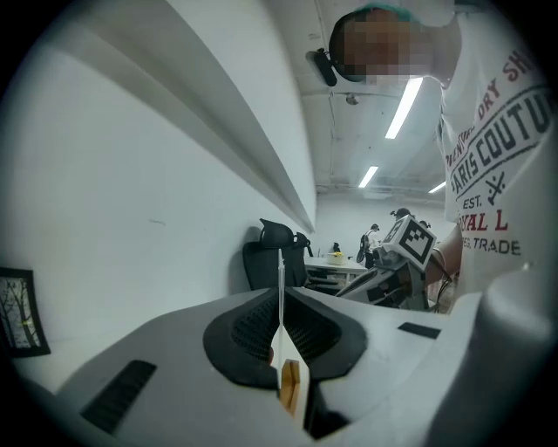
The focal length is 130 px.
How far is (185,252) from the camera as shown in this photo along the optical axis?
36.4 cm

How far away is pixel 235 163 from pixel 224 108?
0.256 meters

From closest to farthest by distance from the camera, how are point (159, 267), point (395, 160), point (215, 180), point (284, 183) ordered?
point (159, 267)
point (215, 180)
point (284, 183)
point (395, 160)

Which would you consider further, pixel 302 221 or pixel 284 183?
pixel 302 221

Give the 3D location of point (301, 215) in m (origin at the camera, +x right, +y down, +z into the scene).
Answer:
(0.344, -0.121, 2.131)

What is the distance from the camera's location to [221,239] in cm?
53.3

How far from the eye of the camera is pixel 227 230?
56.5cm

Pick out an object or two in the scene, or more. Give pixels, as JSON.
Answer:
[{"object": "card", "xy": [280, 288]}]

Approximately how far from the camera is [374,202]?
13.720ft

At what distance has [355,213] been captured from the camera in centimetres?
427.1

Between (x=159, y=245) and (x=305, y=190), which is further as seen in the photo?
(x=305, y=190)

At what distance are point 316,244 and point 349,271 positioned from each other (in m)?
2.873

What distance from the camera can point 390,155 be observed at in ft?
8.224

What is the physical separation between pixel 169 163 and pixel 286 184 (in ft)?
2.781

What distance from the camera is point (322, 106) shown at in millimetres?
1659

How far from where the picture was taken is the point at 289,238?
0.928 m

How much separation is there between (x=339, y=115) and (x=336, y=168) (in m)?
1.728

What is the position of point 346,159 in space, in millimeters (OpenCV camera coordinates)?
(1702, -1625, 2988)
